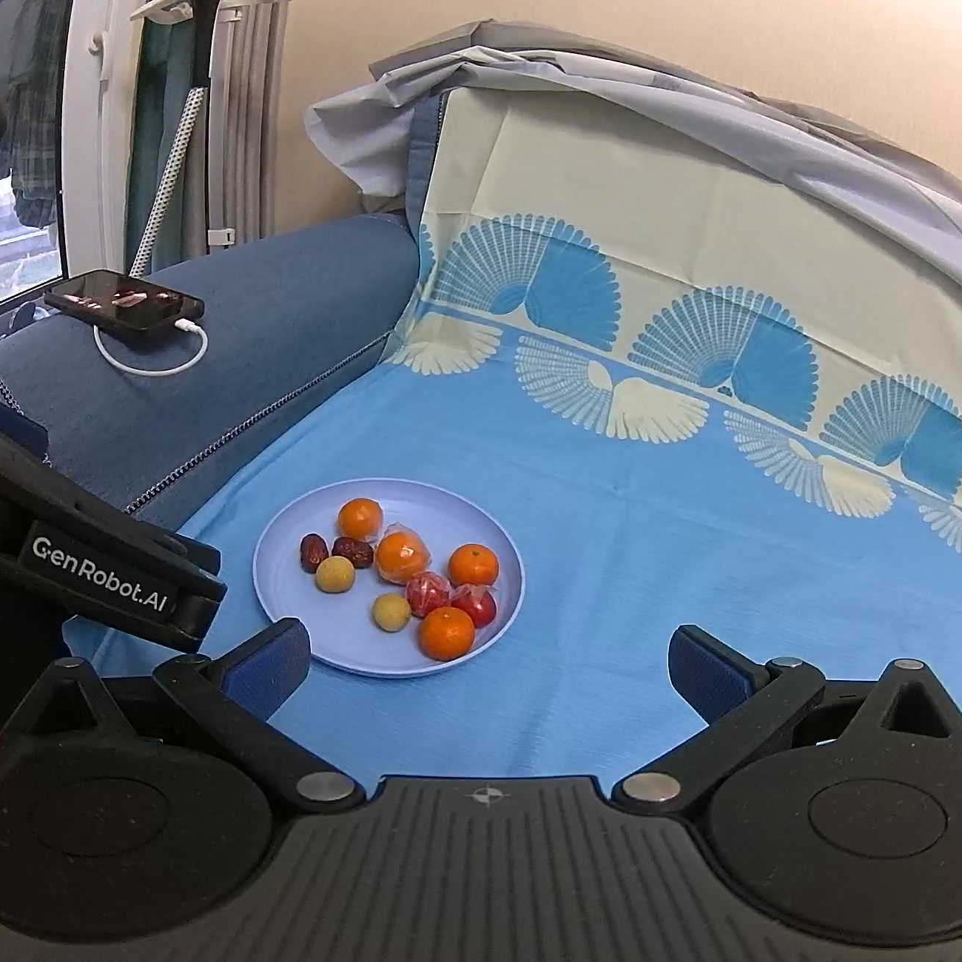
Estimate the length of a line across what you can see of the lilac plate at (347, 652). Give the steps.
True span ~ 19.8 cm
Opposite edges: (253, 577), (524, 577)
Span in pixels = 524 - 253 = 271 px
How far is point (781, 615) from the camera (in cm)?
44.1
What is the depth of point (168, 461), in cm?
38.8
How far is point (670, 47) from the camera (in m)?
0.629
